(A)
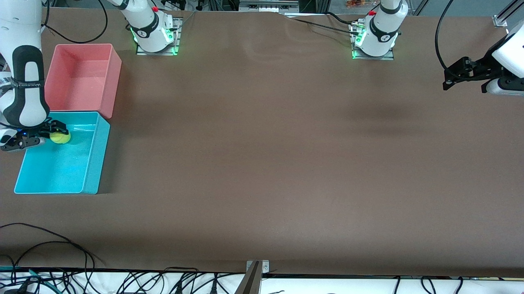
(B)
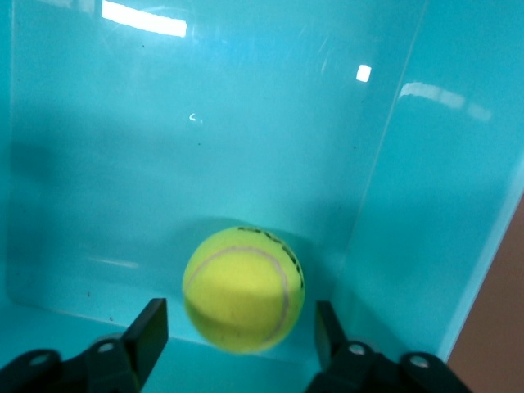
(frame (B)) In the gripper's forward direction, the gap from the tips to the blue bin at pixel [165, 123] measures 0.033 m.
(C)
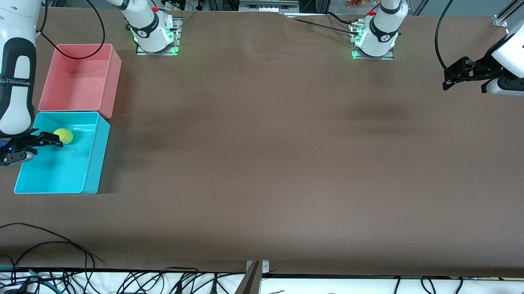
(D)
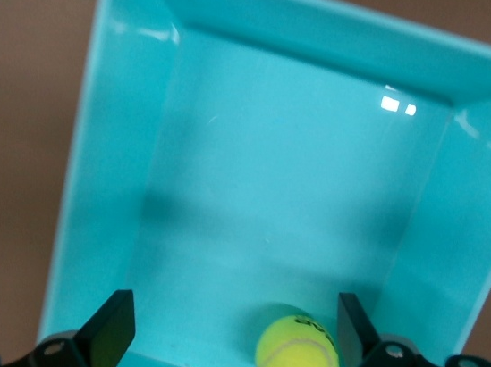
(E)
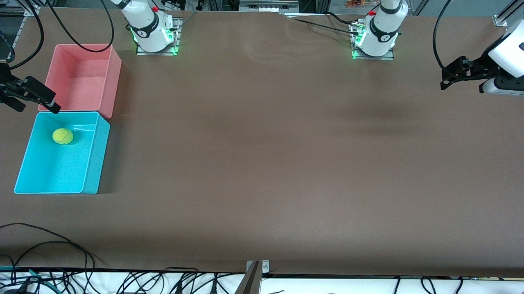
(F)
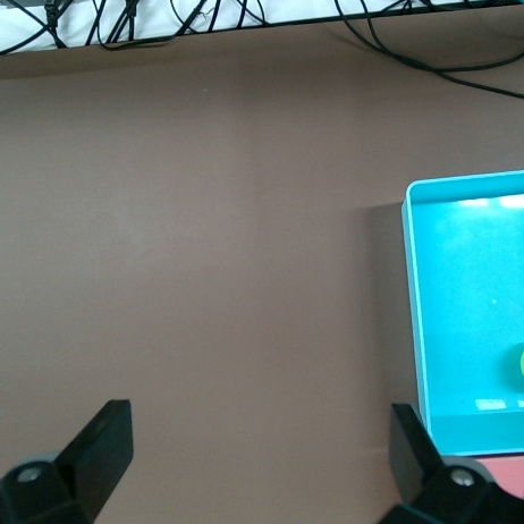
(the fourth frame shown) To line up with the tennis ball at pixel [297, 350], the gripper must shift right.
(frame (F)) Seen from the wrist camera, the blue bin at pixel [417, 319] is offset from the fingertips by 0.158 m right.
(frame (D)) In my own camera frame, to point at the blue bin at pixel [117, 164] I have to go up.
